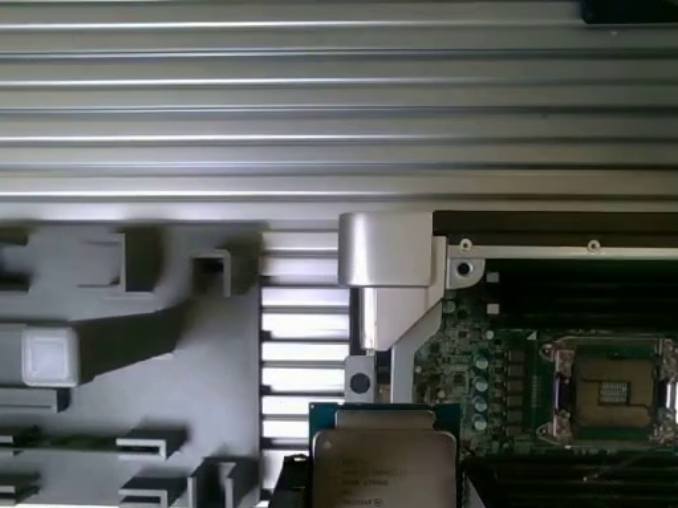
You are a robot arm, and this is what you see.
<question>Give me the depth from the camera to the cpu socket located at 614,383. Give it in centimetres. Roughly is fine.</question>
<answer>Around 35 cm.</answer>
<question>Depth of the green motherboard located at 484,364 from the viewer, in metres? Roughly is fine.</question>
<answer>0.35 m.</answer>
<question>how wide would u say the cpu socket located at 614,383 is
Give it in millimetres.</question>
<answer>The cpu socket located at 614,383: about 82 mm.</answer>
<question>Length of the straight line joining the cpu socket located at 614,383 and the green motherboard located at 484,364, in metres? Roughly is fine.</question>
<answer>~0.09 m</answer>
